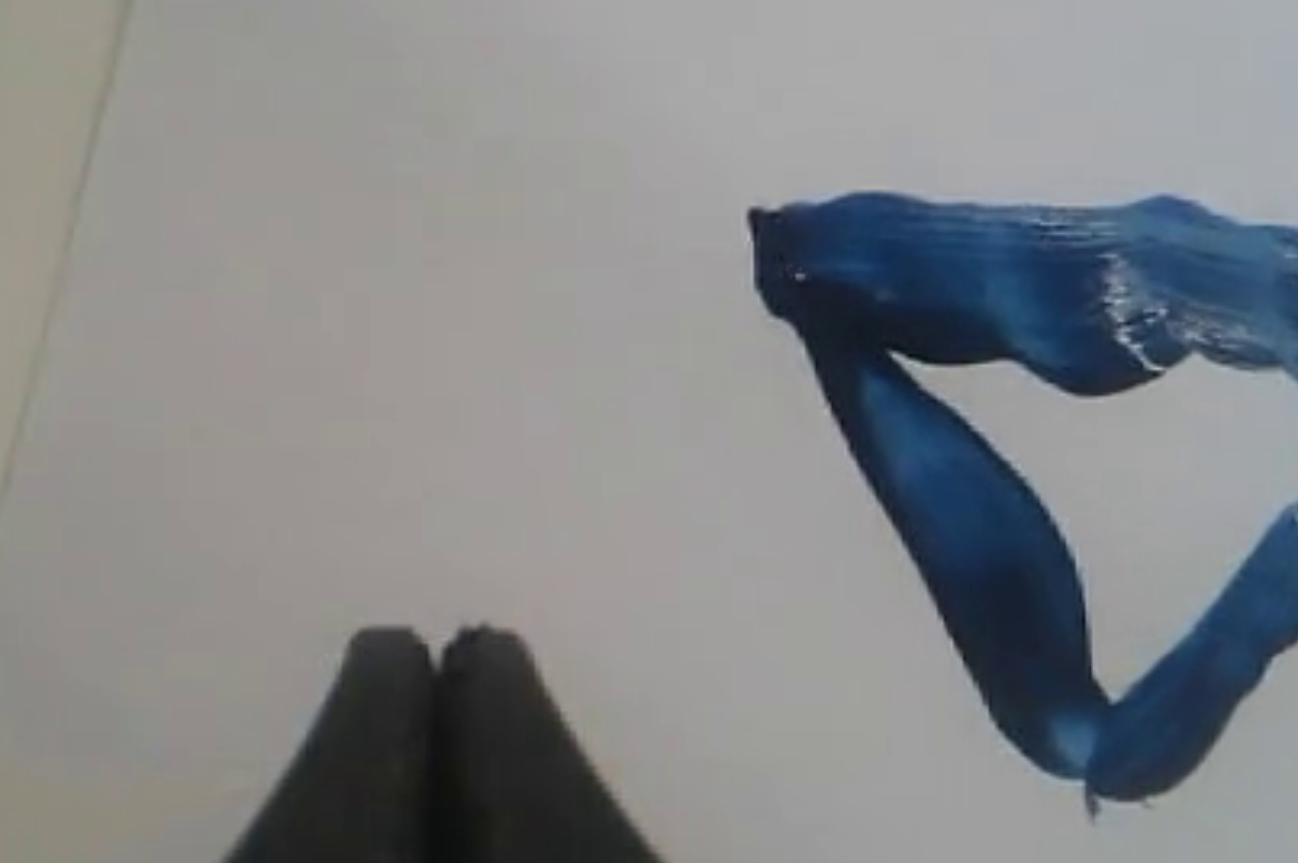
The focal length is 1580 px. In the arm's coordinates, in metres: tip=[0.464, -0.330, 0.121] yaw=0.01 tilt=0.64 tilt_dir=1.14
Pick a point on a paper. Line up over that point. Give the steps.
Paper: pixel (458, 207)
Where the gripper would land: (215, 710)
Error right in the picture ~ 0.033 m
Error up in the picture ~ 0.070 m
Picture right, in the arm's axes = (cos(yaw), sin(yaw)) = (cos(0.01), sin(0.01)) = (1.000, 0.010)
Picture up, in the arm's axes = (-sin(yaw), cos(yaw)) = (-0.010, 1.000)
Move = error right * picture right + error up * picture up = 0.033 * (1.000, 0.010) + 0.070 * (-0.010, 1.000) = (0.032, 0.070) m
Goal = tip + move = (0.464, -0.330) + (0.032, 0.070) = (0.496, -0.260) m
Distance to move = sqrt(0.032**2 + 0.070**2) = 0.077 m
Lined up already (within 0.02 m)? 0.077 >= 0.02, so no
